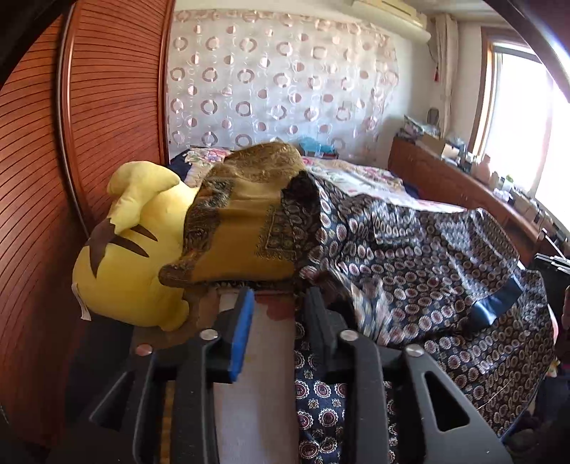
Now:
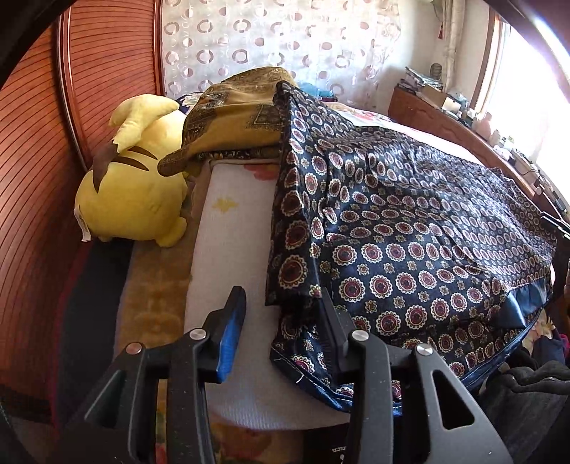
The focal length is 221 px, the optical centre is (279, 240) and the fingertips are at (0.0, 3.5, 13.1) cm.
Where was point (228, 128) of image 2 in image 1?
[236, 251]
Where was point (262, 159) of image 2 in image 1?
[274, 290]
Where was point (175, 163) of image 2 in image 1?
[178, 281]
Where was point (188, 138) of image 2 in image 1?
[191, 242]
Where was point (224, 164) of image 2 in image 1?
[233, 293]
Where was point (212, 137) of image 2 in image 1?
[218, 264]
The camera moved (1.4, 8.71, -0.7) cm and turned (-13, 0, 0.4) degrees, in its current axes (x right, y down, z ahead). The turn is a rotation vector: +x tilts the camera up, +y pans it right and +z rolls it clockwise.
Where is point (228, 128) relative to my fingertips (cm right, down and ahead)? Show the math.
Match in image 1: (236, 251)
Lens distortion: too large to triangulate
Estimated depth ≈ 21.8 cm
Right of the camera ≈ -5.6 cm
Down from the camera ≈ -12.4 cm
Offset = (right, down, depth) − fingertips = (-5.6, -12.4, 21.8) − (0.0, 3.5, 13.1) = (-5.6, -15.9, 8.7) cm
Between the fingers? no
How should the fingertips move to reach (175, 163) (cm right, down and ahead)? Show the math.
Match in image 1: (178, 281)
Lens distortion: too large to triangulate
Estimated depth ≈ 23.1 cm
Right of the camera ≈ -12.3 cm
Down from the camera ≈ -9.2 cm
Offset = (right, down, depth) − fingertips = (-12.3, -9.2, 23.1) − (0.0, 3.5, 13.1) = (-12.3, -12.7, 10.0) cm
Between the fingers? no
